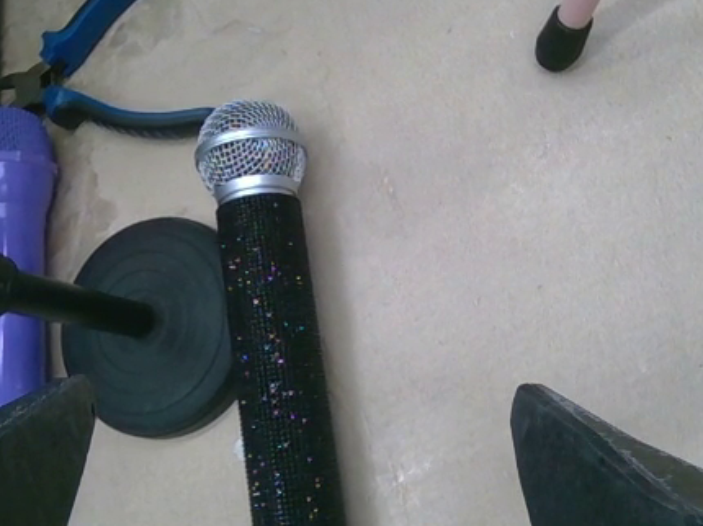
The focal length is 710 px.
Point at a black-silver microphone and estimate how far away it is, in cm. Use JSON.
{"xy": [252, 159], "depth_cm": 30.6}
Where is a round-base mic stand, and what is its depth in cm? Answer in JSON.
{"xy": [141, 311], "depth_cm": 33.2}
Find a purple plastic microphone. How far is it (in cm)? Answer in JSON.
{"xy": [7, 164], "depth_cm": 35.9}
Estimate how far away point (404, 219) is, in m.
0.324
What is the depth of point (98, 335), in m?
0.344
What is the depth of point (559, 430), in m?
0.118
